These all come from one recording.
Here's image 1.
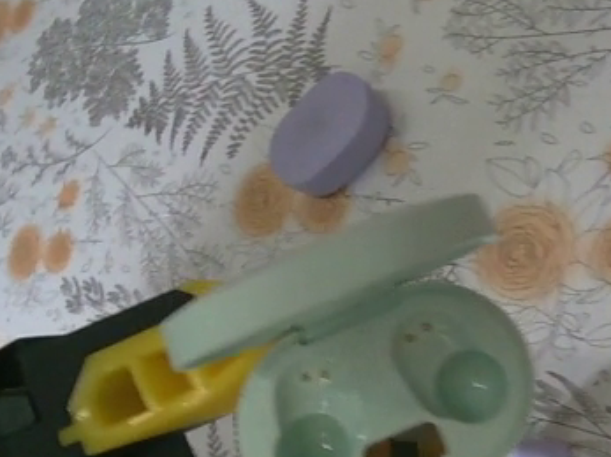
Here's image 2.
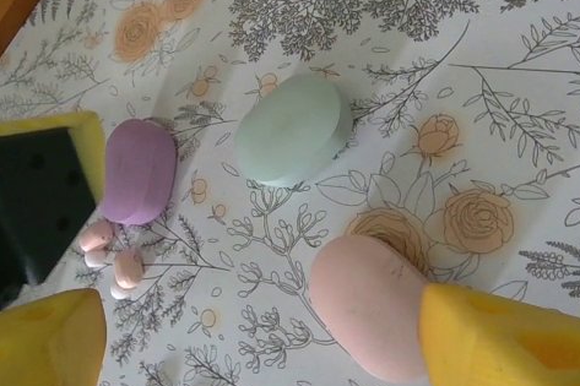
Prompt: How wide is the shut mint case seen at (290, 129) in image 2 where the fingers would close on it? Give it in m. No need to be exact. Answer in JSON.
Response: {"answer_m": 0.06}

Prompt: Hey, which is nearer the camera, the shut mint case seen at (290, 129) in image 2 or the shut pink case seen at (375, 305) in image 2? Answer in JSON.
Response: {"answer": "shut pink case"}

